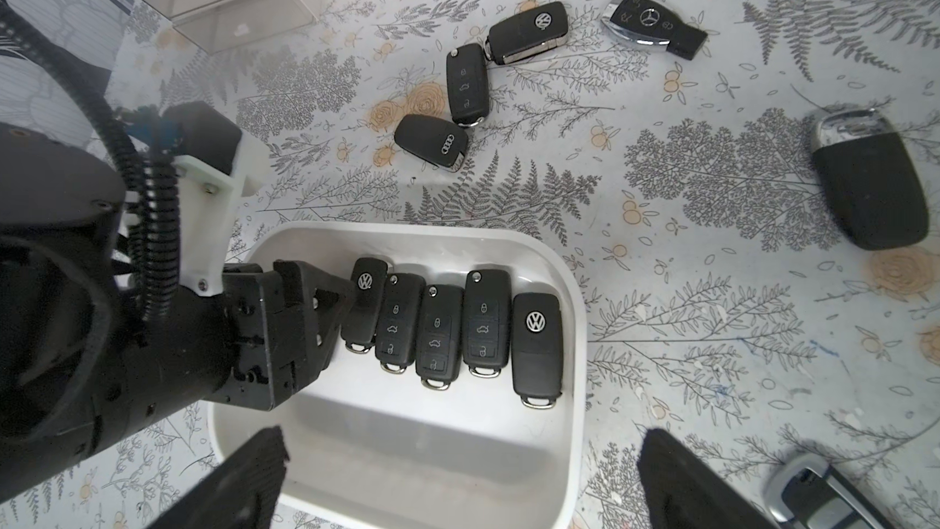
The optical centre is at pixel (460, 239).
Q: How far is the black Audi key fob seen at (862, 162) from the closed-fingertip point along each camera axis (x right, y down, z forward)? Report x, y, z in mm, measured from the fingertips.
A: (232, -92, 118)
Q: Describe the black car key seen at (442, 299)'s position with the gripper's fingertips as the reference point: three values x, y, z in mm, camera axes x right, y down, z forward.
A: (-14, -10, 174)
